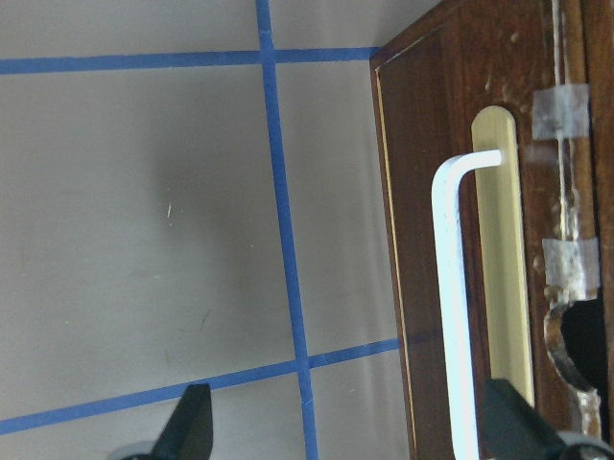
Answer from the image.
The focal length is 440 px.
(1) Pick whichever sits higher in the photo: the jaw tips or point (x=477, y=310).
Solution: Point (x=477, y=310) is higher in the photo.
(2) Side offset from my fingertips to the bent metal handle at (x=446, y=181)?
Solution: I'd say 51 millimeters to the right.
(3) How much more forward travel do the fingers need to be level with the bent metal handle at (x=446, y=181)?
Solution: 58 millimeters along the approach axis.
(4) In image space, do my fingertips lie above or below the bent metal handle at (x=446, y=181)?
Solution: In the frame, the fingertips are below the bent metal handle at (x=446, y=181).
